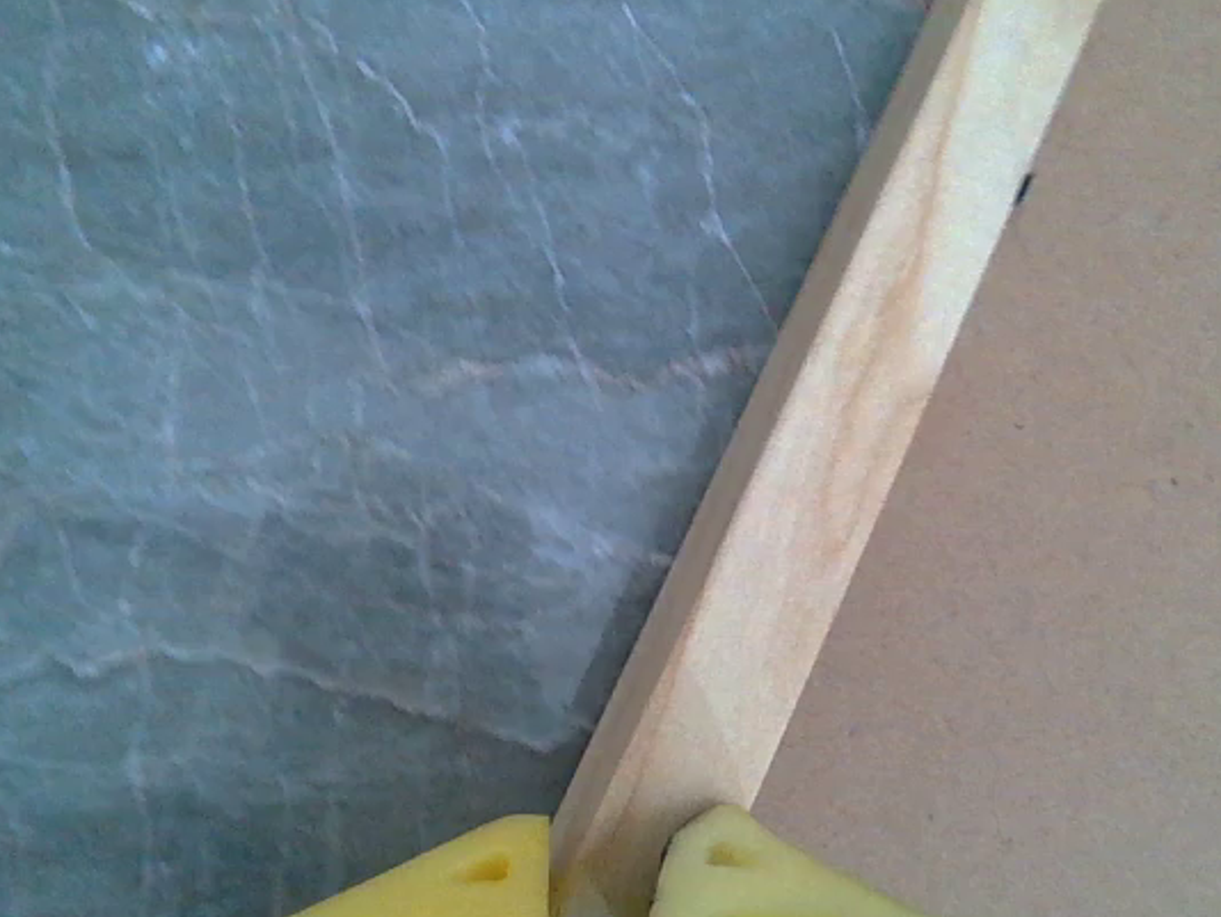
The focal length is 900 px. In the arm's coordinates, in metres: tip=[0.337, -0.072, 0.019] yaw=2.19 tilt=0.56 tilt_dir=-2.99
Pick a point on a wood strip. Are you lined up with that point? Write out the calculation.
Wood strip: pixel (707, 691)
Going straight down, the gripper lands at: (613, 865)
Offset right in the image ≈ 0.010 m
Offset up in the image ≈ 0.017 m
Image right, in the arm's axes = (cos(yaw), sin(yaw)) = (cos(2.19), sin(2.19)) = (-0.580, 0.814)
Image up, in the arm's axes = (-sin(yaw), cos(yaw)) = (-0.814, -0.580)
Move = offset right × image right + offset up × image up = 0.010 × (-0.580, 0.814) + 0.017 × (-0.814, -0.580) = (-0.020, -0.002) m
New position = tip + move = (0.337, -0.072) + (-0.020, -0.002) = (0.317, -0.074) m
Distance to move = √((-0.020)² + (-0.002)²) = 0.02010 m
Lined up (within 0.02 m)? 0.02010 ≥ 0.02, so no
